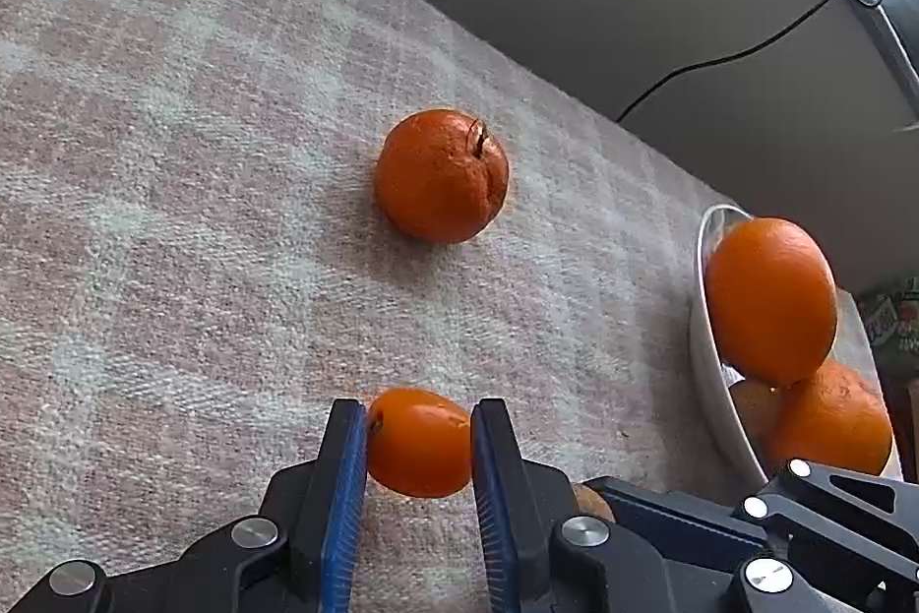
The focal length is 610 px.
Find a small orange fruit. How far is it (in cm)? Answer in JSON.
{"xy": [439, 165], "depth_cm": 17.0}
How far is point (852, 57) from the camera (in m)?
0.424
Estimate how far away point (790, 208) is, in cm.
60.1
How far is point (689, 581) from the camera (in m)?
0.071
